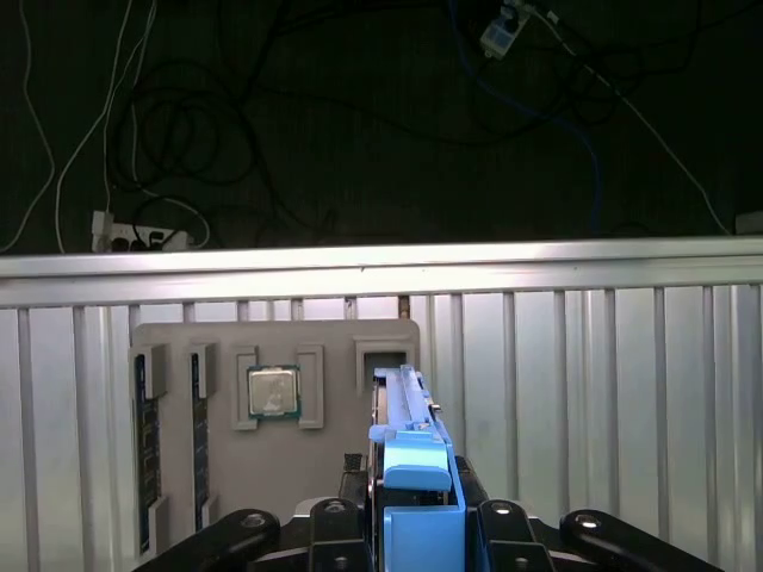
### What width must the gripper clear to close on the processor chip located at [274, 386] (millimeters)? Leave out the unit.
34

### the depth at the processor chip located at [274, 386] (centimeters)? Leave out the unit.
32.9

